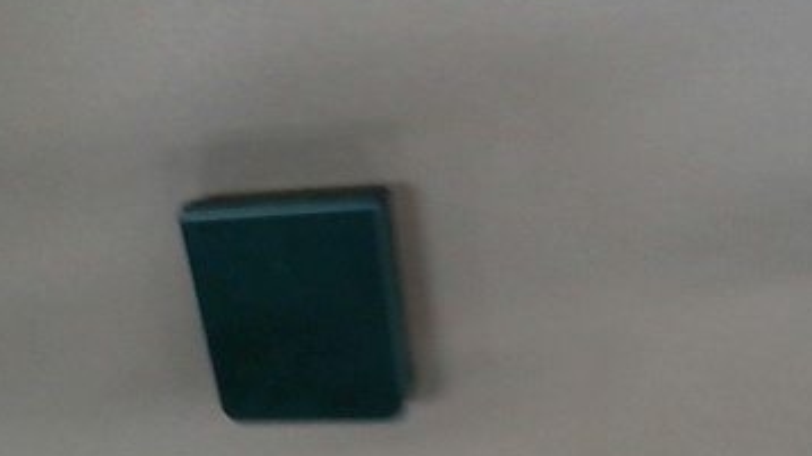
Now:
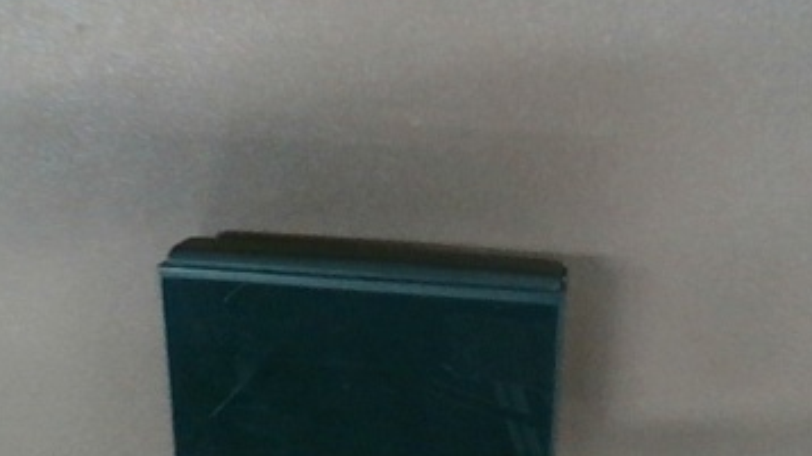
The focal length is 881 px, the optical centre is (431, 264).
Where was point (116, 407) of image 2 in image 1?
[166, 297]
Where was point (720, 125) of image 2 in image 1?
[451, 99]
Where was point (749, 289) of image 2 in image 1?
[484, 182]
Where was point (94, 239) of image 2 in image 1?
[141, 204]
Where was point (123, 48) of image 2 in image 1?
[142, 98]
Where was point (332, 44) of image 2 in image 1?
[250, 83]
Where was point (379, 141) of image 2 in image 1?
[283, 130]
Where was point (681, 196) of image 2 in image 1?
[440, 138]
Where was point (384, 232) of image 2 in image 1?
[294, 178]
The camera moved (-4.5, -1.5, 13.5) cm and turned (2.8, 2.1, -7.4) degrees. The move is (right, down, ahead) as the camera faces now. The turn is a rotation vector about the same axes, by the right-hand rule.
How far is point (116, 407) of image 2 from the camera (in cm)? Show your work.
Same point in image 1: (166, 297)
Lens distortion: small
With the camera's turn undone = (166, 297) rotated by (-2.8, -2.1, 7.4) degrees = (125, 304)
Disparity in y = 304 - 407 = -103 px
Pixels from centre = 304 - 264 = 40 px
Depth = (focal length * move down - pixels from centre * move ahead) / disparity = (881 * (-1.5) - 40 * 13.5) / (-103) = (-1321.5 - 540) / (-103) = -1861.5 / (-103) = 18.1 cm
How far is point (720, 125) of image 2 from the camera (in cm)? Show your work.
Same point in image 1: (451, 99)
Lens distortion: small
With the camera's turn undone = (451, 99) rotated by (-2.8, -2.1, 7.4) degrees = (437, 145)
Disparity in x = 437 - 720 = -283 px
Pixels from centre = 437 - 431 = 6 px
Depth = (focal length * move right - pixels from centre * move ahead) / disparity = (881 * (-4.5) - 6 * 13.5) / (-283) = (-3964.5 - 81) / (-283) = -4045.5 / (-283) = 14.3 cm
